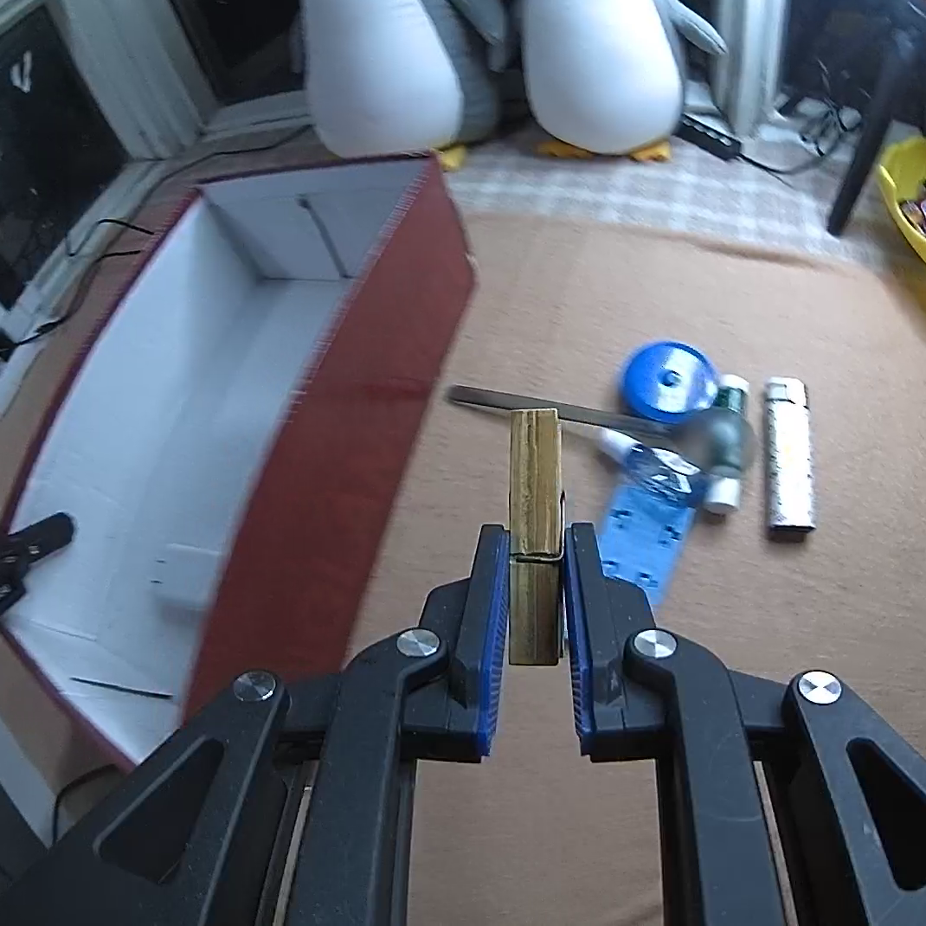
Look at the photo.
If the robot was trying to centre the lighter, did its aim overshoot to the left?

yes

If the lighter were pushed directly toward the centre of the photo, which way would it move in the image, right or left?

left

